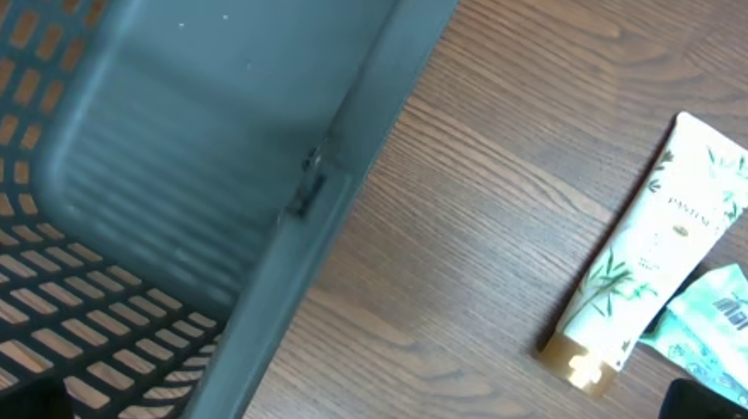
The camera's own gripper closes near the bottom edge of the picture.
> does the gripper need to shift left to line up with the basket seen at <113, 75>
yes
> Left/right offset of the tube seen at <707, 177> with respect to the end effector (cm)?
right by 24.9 cm
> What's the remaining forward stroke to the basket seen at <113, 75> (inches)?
15.6 in
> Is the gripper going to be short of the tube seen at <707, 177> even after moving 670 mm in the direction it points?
no
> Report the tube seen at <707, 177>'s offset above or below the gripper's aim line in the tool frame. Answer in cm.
down by 7.6 cm
